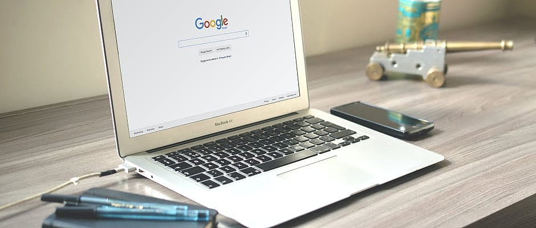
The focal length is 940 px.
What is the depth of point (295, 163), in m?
1.144
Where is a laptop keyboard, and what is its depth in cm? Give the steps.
Pixel: (258, 151)
Opposite edges: (155, 161), (365, 135)
Apparent span = √((365 − 155)² + (161 − 135)²) = 212 px
True span ≈ 26.5 cm
Distance = focal length × true span ÷ apparent span = 940 × 26.5 ÷ 212 = 117.5 cm
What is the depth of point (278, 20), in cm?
128.8
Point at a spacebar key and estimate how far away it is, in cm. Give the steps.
Pixel: (286, 160)
Opposite edges: (259, 168), (316, 152)
Apparent span = √((316 − 259)² + (168 − 152)²) = 59 px
True span ≈ 7.2 cm
Distance = focal length × true span ÷ apparent span = 940 × 7.2 ÷ 59 = 114.7 cm
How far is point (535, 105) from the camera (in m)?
1.403
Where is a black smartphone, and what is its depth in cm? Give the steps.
Pixel: (384, 119)
Opposite edges: (331, 108), (430, 130)
Apparent span = √((430 − 331)² + (130 − 108)²) = 101 px
True span ≈ 14.0 cm
Distance = focal length × true span ÷ apparent span = 940 × 14.0 ÷ 101 = 130.3 cm
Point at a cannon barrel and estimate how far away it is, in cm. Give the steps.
Pixel: (446, 45)
Opposite edges: (376, 48), (512, 44)
Apparent span = √((512 − 376)² + (48 − 44)²) = 136 px
True span ≈ 22.7 cm
Distance = focal length × true span ÷ apparent span = 940 × 22.7 ÷ 136 = 156.9 cm
